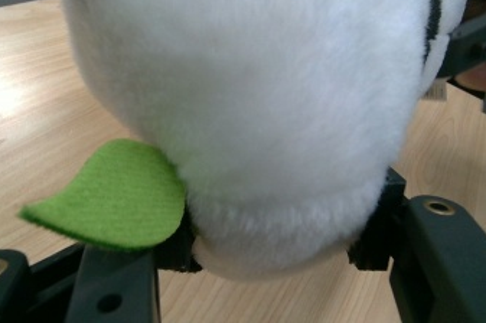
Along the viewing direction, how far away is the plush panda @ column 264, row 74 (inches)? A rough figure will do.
2 inches.
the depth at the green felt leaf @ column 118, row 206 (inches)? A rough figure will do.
2 inches.
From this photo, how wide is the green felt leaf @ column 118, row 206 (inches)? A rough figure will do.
1 inch.
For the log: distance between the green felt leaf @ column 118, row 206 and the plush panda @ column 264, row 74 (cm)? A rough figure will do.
4 centimetres.
